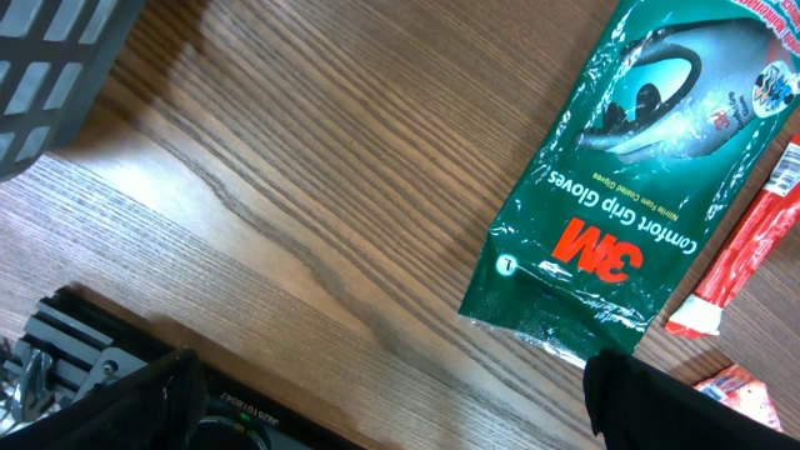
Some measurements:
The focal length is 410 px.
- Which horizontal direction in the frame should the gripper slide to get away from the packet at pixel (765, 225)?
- left
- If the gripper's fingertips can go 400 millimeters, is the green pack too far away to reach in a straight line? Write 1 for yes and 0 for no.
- 0
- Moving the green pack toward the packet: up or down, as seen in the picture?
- down
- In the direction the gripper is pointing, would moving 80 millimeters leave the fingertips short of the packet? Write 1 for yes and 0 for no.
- 1
